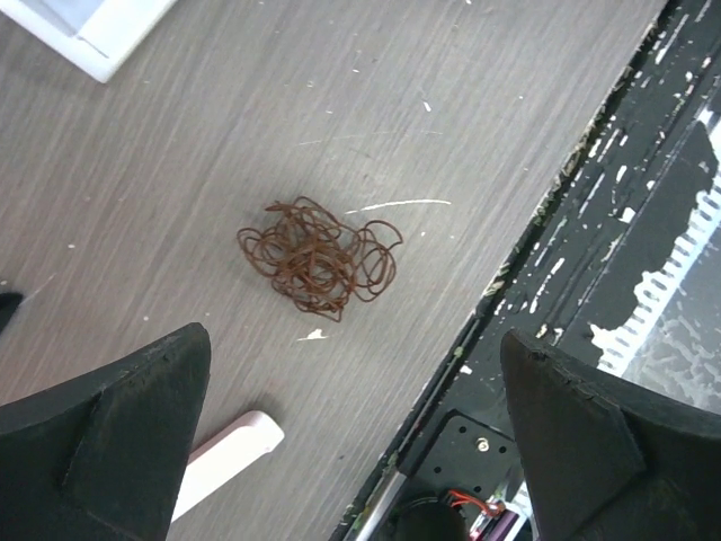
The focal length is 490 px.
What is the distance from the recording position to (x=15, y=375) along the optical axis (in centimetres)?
36.1

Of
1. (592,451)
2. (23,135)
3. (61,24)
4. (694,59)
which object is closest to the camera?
(592,451)

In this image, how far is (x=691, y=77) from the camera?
0.373 metres

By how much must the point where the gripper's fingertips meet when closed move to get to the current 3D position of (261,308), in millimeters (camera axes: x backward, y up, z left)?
(-223, -10, 73)

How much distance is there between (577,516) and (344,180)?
29.6 cm

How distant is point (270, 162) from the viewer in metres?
0.355

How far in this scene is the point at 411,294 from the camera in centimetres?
38.2

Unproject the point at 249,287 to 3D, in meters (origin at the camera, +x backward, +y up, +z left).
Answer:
(-0.368, -0.013, 0.084)

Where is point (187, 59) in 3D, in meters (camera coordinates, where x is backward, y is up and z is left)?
(-0.338, 0.147, 0.120)

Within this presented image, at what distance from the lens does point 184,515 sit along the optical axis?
1.289ft

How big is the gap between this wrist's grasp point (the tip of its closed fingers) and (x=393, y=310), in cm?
23.5

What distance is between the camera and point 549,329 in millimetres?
397

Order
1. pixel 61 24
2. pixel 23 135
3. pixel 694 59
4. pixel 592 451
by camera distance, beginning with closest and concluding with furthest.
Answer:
pixel 592 451 < pixel 61 24 < pixel 23 135 < pixel 694 59

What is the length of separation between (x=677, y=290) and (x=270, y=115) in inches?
13.92

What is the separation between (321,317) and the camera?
1.239 ft

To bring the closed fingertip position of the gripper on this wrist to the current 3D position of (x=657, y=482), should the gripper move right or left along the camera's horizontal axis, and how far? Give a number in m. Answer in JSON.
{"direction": "right", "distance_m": 0.045}

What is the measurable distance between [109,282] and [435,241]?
245 millimetres

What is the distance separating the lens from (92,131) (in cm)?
33.9

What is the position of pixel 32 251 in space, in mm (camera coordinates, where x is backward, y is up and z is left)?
(-348, 13, 237)

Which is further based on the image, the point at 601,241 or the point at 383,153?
the point at 601,241

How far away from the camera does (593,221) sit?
38.5 centimetres

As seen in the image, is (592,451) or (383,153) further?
(383,153)

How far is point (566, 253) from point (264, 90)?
0.860 feet

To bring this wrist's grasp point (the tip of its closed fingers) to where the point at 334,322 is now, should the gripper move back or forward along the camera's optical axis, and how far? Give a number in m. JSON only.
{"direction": "forward", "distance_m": 0.230}

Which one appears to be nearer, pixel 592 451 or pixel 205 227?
pixel 592 451

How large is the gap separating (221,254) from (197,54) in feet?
0.461

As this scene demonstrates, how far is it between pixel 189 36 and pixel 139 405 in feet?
1.017
